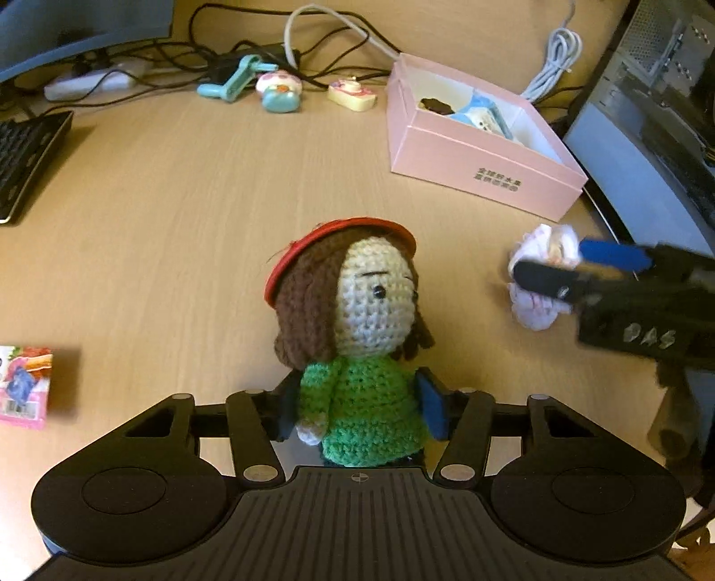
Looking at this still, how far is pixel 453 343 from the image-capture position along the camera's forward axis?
202 millimetres

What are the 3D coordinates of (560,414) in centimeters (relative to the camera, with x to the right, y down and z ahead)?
(5.5, 3.3, 7.5)

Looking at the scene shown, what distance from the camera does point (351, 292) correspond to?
0.118 metres

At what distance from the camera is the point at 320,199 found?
0.246m

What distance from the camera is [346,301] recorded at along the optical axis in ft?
0.388

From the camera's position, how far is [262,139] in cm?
27.7

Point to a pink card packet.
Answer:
(24, 386)

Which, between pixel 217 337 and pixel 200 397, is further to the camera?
pixel 217 337

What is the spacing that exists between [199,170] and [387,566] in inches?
11.00

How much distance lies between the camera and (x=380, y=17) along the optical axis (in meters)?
0.328

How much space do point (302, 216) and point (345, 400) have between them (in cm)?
15.3

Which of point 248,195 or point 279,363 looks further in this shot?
point 248,195

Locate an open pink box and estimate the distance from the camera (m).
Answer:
(483, 165), 0.272 m

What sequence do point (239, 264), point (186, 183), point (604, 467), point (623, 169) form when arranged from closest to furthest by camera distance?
point (604, 467)
point (239, 264)
point (186, 183)
point (623, 169)

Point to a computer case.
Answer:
(661, 111)

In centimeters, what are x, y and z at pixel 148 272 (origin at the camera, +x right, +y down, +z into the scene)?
(-13.1, -1.3, 17.7)

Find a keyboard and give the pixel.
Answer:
(22, 156)

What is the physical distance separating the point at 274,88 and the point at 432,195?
0.197 meters

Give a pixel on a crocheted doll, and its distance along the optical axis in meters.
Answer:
(357, 326), 0.118 meters

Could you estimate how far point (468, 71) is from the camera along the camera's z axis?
0.397 meters

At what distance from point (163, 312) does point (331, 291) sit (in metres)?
0.114

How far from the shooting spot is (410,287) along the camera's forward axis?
0.127 metres
